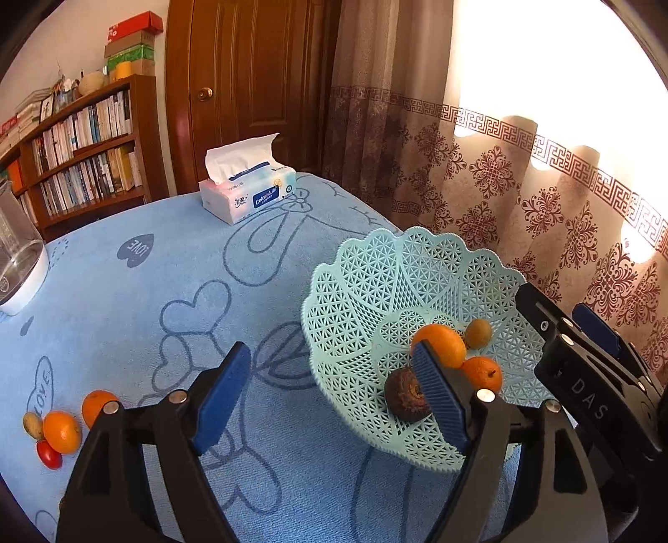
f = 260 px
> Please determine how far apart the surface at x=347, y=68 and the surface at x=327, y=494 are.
The distance is about 42.9 inches.
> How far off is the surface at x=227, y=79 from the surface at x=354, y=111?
Straight line: 25.3 inches.
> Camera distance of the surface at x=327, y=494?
4.6 inches from the camera.
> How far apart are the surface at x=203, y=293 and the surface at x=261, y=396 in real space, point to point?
It comes to 4.8 inches.
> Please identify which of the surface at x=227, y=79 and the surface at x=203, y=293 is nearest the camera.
The surface at x=203, y=293 is closest.
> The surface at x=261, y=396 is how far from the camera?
Close to 6.5 inches.
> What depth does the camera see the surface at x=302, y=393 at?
Looks like 6.8 inches.
